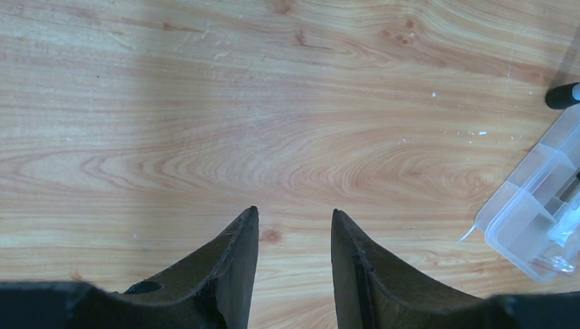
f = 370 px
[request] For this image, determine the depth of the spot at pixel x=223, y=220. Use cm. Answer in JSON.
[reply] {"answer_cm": 25.6}
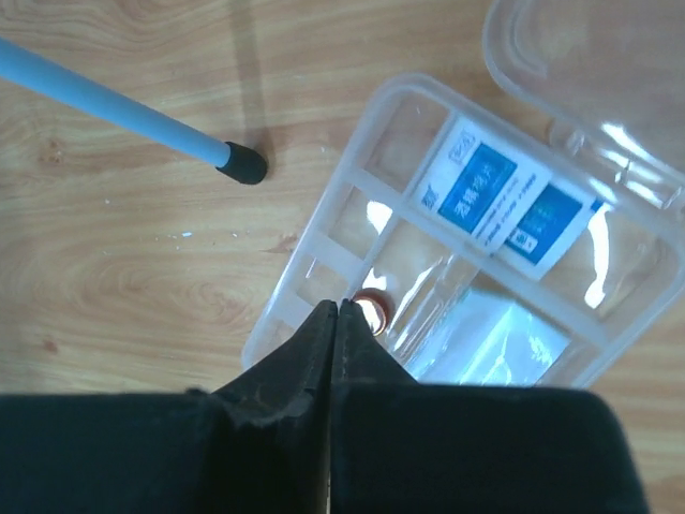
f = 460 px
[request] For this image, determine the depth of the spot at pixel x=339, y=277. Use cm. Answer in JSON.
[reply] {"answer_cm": 27.2}
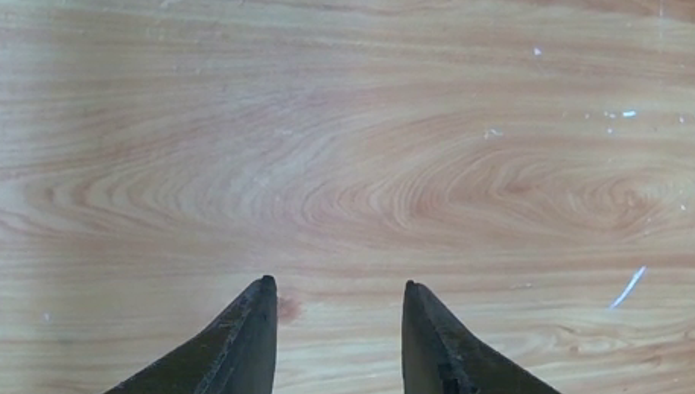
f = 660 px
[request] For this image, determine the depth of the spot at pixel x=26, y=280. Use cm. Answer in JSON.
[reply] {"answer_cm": 24.1}
